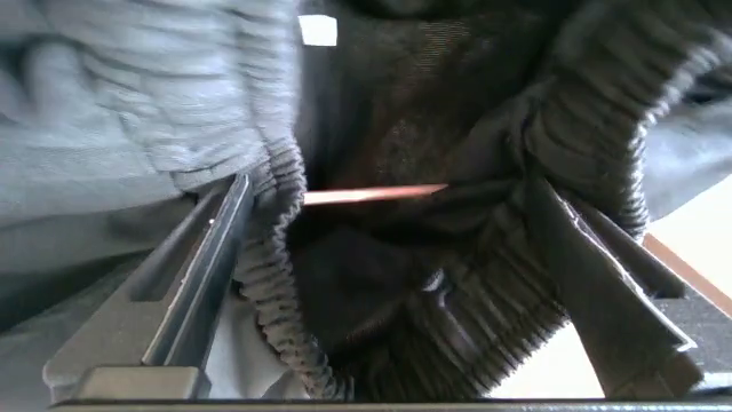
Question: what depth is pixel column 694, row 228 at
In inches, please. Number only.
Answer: 45.6

